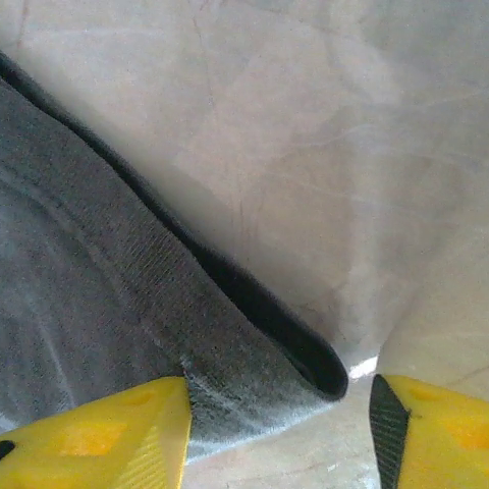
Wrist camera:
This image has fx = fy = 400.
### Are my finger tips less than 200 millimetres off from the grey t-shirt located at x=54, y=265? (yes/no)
Yes

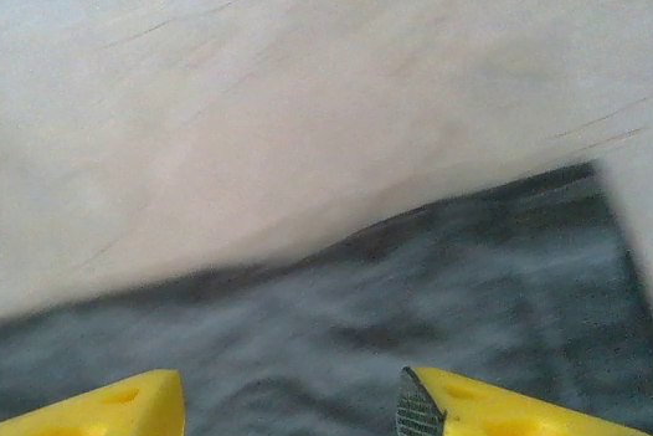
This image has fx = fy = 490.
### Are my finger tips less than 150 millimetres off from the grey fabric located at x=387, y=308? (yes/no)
Yes

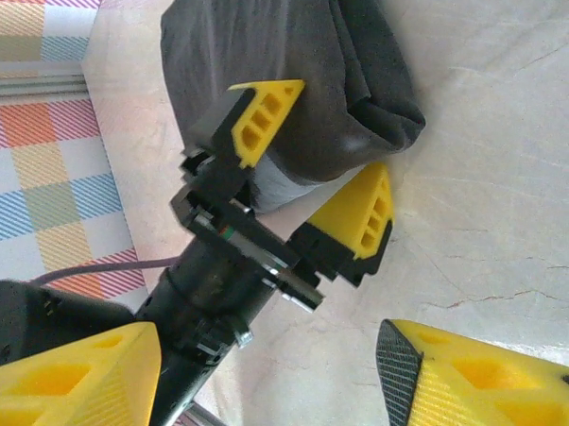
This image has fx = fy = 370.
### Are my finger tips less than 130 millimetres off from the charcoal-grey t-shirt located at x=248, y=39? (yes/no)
No

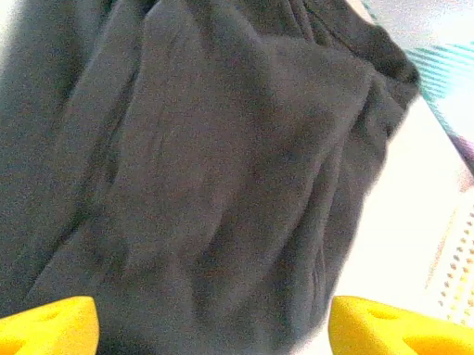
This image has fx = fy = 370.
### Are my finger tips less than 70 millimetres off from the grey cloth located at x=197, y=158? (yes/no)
No

